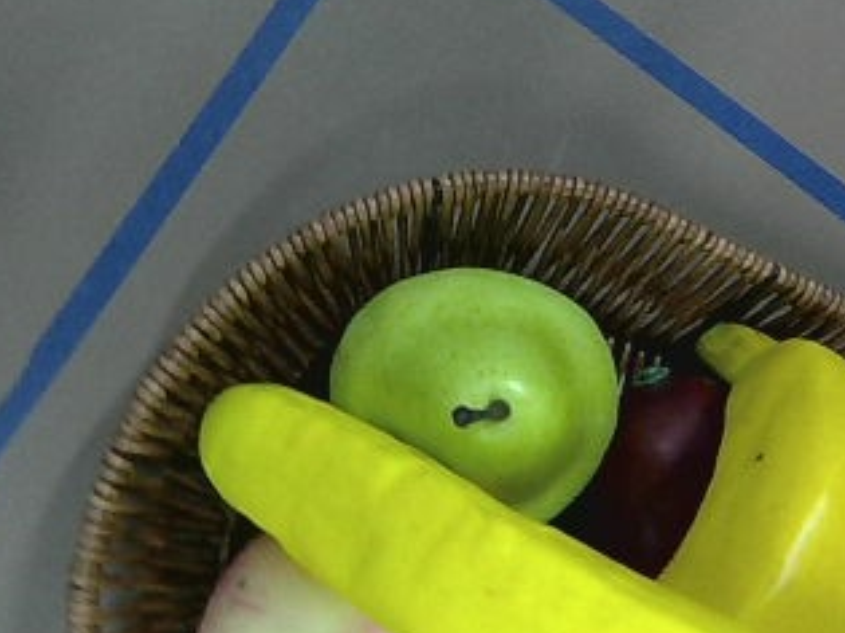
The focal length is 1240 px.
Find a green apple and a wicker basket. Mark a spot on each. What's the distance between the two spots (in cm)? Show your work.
Green apple: pixel (473, 363), depth ≈ 31.1 cm
Wicker basket: pixel (645, 269), depth ≈ 36.1 cm
Offset in the image plane ≈ 6.0 cm
Depth offset = 36.1 - 31.1 = 5.0 cm
Straight-line distance = √(offset in the image plane² + depth offset²) = √(6.0² + 5.0²) = 7.8 cm
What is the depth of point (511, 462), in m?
0.31
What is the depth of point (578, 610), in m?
0.24
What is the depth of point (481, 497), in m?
0.26
